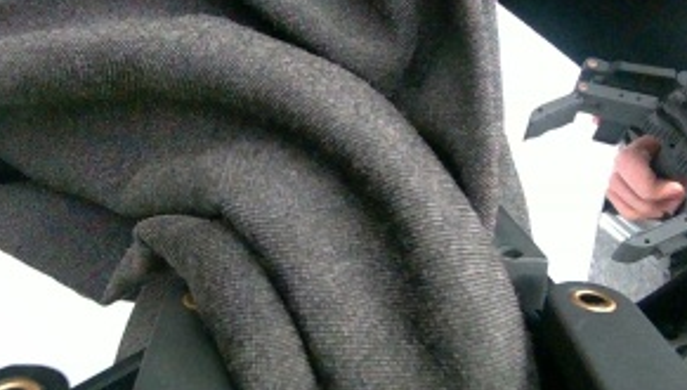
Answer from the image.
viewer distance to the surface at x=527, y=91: 48.4 centimeters
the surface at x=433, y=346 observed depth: 6.5 centimeters
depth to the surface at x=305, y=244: 6.9 centimeters
